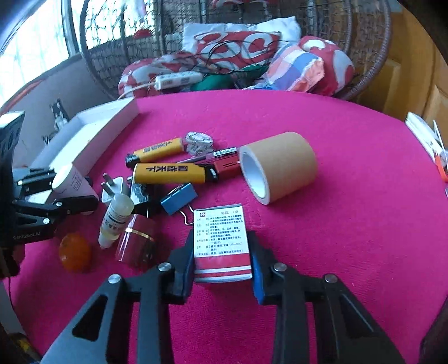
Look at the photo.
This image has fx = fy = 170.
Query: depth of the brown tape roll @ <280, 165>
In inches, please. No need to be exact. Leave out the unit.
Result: 5
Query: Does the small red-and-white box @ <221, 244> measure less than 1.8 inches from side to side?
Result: Yep
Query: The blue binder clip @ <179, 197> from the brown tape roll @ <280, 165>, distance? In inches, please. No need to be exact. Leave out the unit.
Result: 3
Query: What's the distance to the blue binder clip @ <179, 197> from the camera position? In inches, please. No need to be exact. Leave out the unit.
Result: 6
